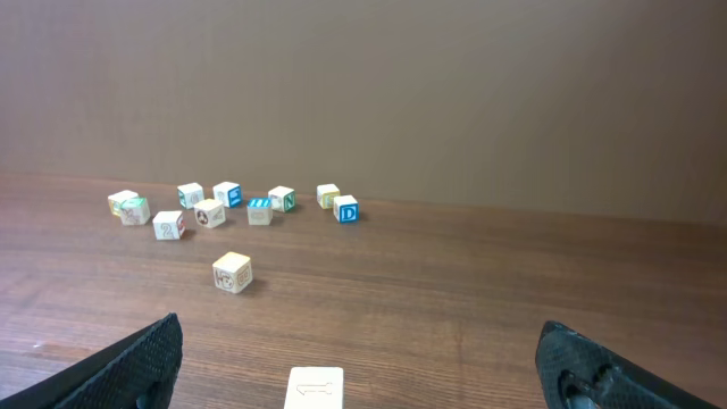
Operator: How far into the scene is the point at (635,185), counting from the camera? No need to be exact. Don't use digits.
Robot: fifty-eight centimetres
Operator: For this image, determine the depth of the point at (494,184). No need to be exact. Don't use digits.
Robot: sixty-one centimetres
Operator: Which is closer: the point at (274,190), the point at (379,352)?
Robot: the point at (379,352)
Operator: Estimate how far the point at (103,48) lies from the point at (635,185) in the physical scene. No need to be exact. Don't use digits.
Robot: eighty-eight centimetres
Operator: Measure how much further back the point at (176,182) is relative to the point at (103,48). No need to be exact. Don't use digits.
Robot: nine centimetres
